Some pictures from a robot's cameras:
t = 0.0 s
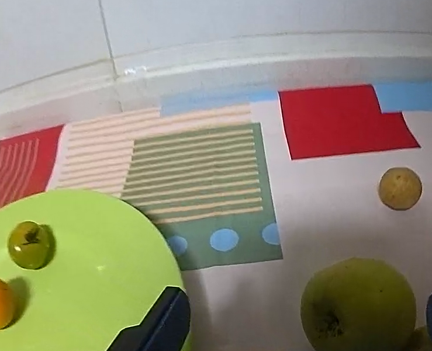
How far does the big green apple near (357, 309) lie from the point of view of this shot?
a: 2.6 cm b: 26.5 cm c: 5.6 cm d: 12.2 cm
d: 12.2 cm
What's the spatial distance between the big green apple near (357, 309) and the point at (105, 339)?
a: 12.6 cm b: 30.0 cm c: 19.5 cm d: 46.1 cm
a: 12.6 cm
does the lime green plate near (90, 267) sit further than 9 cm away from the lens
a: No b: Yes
b: Yes
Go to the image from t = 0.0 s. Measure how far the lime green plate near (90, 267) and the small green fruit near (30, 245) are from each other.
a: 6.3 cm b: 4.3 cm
b: 4.3 cm
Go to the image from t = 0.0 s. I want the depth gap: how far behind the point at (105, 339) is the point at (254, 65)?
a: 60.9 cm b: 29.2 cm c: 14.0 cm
c: 14.0 cm
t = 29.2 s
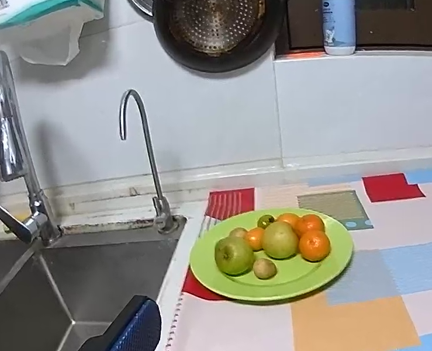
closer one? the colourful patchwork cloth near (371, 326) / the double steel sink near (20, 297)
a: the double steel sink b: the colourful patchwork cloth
b: the colourful patchwork cloth
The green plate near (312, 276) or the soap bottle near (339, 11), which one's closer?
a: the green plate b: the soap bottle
a: the green plate
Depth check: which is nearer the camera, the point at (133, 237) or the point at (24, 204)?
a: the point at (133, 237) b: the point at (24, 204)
a: the point at (133, 237)
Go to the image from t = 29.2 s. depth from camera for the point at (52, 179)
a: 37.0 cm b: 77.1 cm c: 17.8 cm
b: 77.1 cm
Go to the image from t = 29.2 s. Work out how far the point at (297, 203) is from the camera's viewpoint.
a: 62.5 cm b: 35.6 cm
a: 62.5 cm
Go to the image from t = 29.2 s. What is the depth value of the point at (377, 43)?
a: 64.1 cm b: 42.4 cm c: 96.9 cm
a: 64.1 cm
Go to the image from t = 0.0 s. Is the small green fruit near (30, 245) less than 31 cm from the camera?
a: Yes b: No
a: Yes
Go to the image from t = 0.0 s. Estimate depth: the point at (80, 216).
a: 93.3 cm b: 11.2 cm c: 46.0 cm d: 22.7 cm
d: 22.7 cm
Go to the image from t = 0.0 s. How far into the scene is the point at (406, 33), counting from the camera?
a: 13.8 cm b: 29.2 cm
b: 29.2 cm
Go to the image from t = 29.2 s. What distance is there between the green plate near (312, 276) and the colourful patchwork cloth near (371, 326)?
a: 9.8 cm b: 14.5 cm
a: 9.8 cm
